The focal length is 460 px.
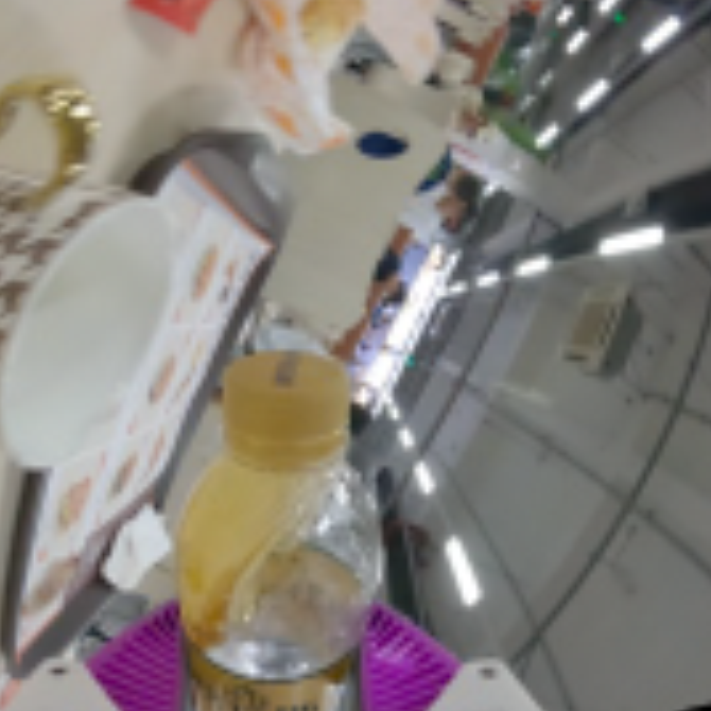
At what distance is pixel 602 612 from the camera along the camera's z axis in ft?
9.83

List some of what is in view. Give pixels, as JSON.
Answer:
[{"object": "clear plastic bottle", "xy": [278, 565]}, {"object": "houndstooth-patterned mug", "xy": [45, 299]}]

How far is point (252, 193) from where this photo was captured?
29.8 cm

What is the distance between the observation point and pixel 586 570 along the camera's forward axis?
3448 mm

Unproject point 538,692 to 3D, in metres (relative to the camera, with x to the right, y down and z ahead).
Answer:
(1.765, 2.782, 2.987)

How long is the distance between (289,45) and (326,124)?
5.7 cm

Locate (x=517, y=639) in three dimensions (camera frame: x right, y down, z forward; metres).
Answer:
(1.712, 2.645, 3.701)

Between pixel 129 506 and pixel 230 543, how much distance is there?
37.2 centimetres

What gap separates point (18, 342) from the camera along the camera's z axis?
0.07 meters

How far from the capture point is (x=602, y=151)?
5360 mm

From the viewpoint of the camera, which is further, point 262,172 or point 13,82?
point 262,172

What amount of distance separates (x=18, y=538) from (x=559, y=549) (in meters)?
4.76

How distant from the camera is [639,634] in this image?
2504mm

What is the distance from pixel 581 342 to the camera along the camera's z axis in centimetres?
431.5

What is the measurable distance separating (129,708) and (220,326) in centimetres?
39.7

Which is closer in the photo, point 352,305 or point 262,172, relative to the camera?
point 262,172

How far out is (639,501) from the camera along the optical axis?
3.34 m

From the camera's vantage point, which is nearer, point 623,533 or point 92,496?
point 92,496
